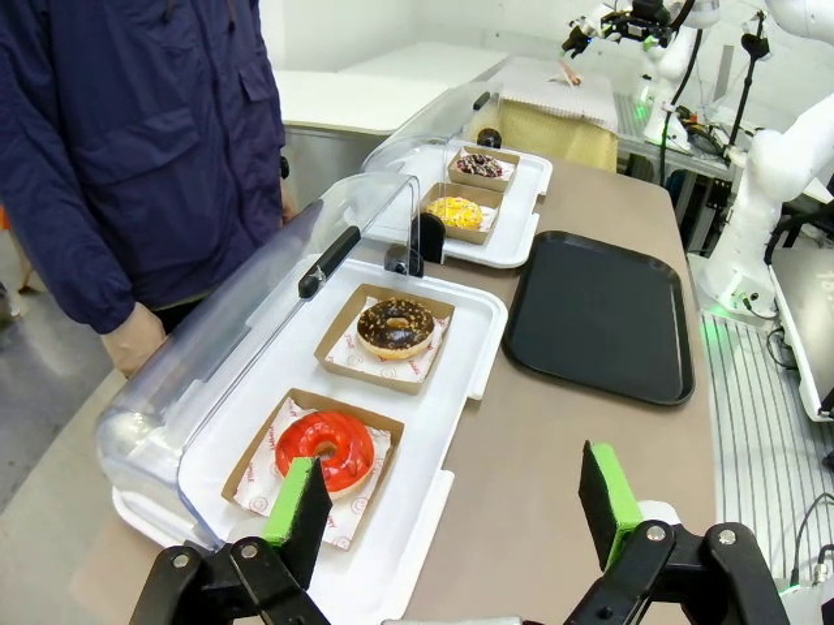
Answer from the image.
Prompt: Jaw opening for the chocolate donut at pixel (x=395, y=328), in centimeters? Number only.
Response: 9.0

